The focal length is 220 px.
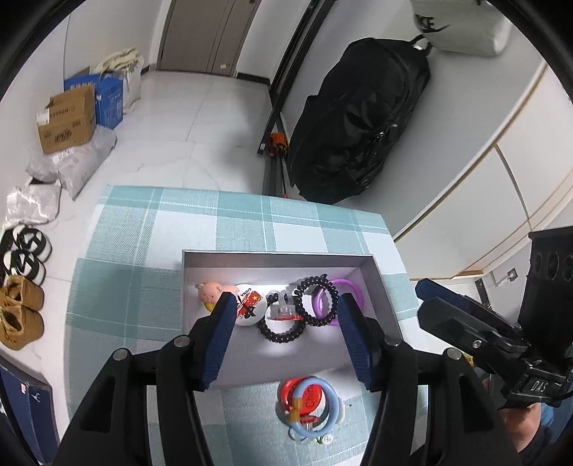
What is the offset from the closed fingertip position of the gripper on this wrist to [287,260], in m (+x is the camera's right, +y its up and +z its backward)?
(0.002, 0.021, -0.059)

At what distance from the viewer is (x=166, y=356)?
63mm

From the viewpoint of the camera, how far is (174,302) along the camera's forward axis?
0.18 metres

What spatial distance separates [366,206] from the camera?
53.5cm

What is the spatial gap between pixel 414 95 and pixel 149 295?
0.52 meters

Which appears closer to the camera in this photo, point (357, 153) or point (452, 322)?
point (452, 322)

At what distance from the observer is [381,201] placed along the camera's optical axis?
1.586 ft

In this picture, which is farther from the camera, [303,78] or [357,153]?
[303,78]

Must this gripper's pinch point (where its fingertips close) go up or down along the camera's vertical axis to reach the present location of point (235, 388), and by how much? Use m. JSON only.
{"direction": "down", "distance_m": 0.089}

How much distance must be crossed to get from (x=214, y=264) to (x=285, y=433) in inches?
6.53

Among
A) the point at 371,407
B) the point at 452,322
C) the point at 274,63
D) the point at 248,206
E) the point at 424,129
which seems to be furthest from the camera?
the point at 274,63

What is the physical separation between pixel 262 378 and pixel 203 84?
82.10 inches

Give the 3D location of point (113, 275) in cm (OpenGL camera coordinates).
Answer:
(-16.8, -3.0, -16.5)

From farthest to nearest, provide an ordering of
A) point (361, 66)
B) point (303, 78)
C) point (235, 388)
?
point (303, 78)
point (361, 66)
point (235, 388)

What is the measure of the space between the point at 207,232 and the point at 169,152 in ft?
2.88

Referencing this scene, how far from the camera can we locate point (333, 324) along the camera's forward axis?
22.0 cm

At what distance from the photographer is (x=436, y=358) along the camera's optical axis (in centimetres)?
6.3

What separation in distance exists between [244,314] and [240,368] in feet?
0.16

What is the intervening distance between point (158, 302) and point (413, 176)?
482mm

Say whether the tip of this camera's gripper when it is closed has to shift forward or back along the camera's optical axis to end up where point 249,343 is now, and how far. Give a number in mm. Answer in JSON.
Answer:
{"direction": "forward", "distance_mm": 54}

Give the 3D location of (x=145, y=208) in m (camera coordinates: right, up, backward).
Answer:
(-0.164, 0.042, -0.218)

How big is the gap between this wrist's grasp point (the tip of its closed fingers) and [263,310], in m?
0.07

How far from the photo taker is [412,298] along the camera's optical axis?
11.29 inches

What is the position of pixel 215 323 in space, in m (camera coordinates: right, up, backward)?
(-0.030, -0.034, -0.087)

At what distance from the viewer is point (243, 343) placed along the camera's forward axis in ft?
0.60

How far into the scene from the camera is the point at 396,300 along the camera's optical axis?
0.906 ft

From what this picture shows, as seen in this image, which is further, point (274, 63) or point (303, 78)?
point (274, 63)
